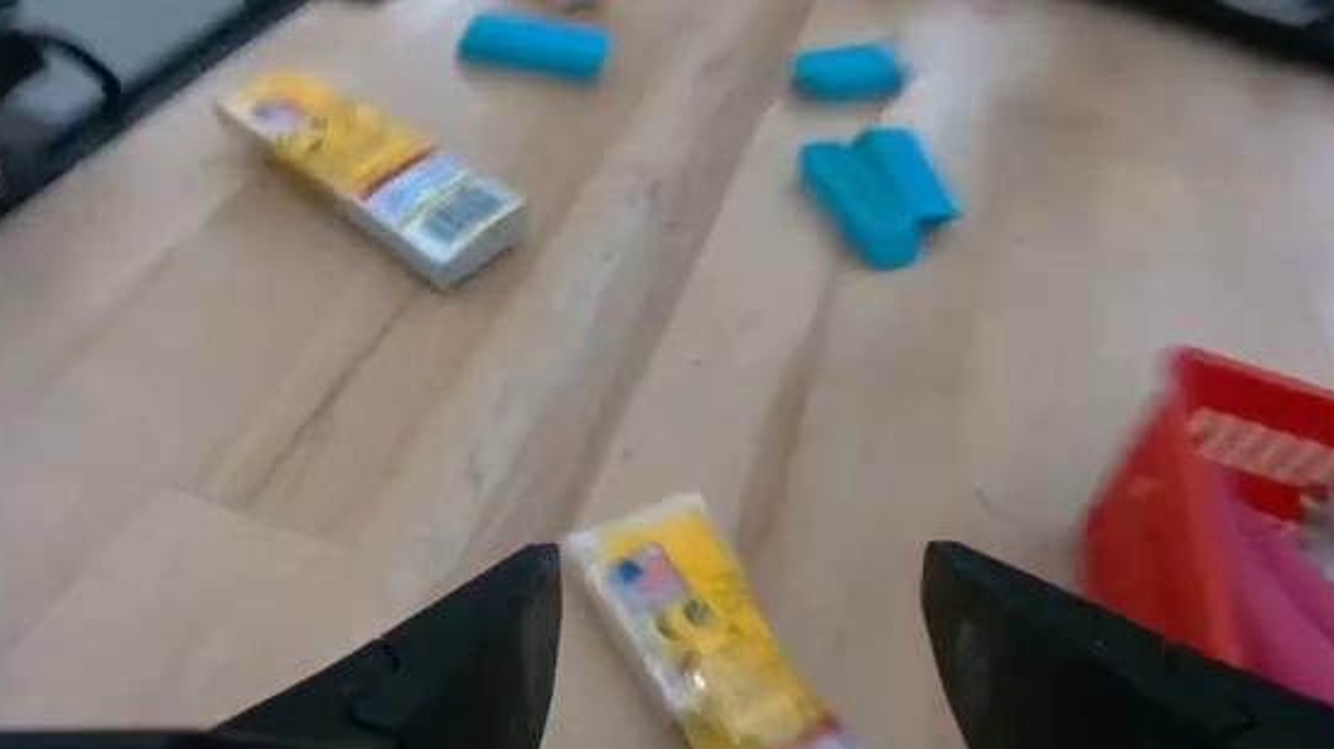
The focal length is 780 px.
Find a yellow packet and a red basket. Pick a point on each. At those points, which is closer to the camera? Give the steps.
Yellow packet: at (665, 578), depth ≈ 16.7 cm
Red basket: at (1250, 436), depth ≈ 18.9 cm
Compare the depths: 16.7 < 18.9
Closer to the camera: yellow packet
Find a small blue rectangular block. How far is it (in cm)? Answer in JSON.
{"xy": [851, 71], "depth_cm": 32.8}
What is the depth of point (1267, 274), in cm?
31.2
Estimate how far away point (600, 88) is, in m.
0.306
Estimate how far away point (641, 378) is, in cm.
22.4
